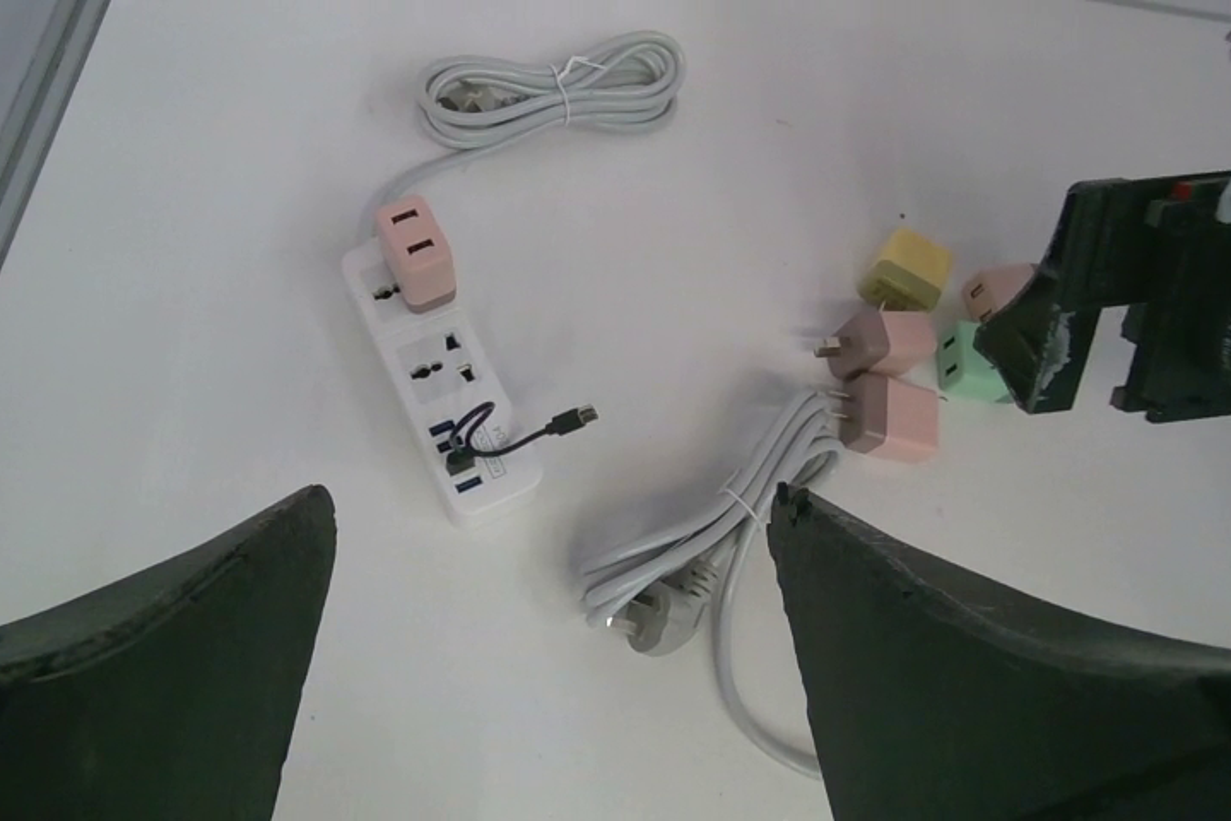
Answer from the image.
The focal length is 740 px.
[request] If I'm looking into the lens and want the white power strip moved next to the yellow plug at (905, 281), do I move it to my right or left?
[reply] left
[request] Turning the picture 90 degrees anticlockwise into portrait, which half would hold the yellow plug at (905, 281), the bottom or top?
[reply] top
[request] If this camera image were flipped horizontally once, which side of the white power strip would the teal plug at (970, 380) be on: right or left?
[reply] left
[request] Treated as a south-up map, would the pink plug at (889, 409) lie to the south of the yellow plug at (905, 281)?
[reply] no
